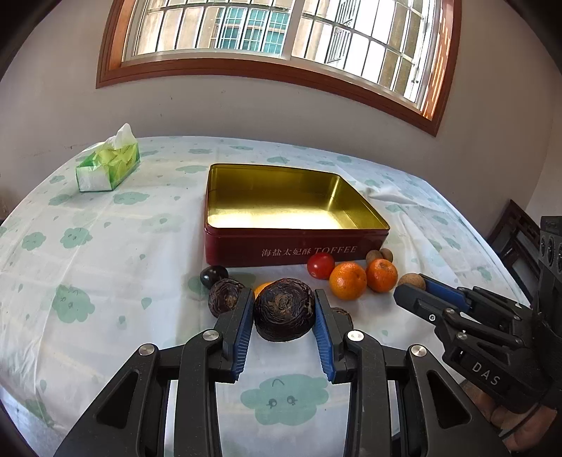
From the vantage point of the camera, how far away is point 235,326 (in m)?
0.09

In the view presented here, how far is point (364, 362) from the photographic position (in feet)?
0.20

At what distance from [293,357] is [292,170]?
11.85 inches

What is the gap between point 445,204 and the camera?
24.09 inches

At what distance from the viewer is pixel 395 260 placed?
0.965 feet

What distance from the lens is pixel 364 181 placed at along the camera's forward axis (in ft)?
1.82

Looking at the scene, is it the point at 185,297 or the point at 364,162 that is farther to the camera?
the point at 364,162

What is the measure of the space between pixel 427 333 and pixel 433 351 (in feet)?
0.08

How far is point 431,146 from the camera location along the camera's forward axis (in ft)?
2.71

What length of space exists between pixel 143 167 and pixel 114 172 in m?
0.10

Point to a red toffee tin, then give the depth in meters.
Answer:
(299, 250), 0.240 meters

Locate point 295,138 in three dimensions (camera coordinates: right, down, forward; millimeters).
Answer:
(53, -380, 764)

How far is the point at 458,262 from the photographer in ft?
1.11

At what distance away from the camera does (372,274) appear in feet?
0.77

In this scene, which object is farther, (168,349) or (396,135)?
(396,135)

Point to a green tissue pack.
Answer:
(109,165)

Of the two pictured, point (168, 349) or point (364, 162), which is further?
point (364, 162)

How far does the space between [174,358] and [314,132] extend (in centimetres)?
84.2

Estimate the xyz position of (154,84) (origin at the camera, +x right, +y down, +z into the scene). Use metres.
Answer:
(-0.465, -0.562, 0.535)
